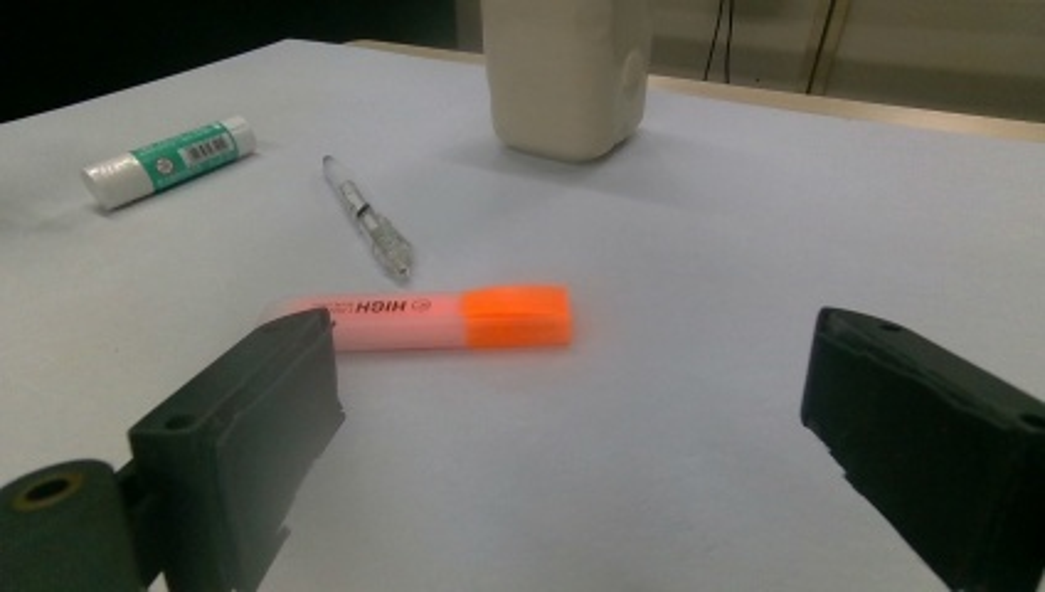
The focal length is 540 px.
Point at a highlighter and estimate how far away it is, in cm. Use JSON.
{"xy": [435, 319], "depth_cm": 19.9}
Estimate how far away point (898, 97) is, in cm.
125.5
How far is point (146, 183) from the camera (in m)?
0.313
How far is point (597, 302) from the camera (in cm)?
22.1
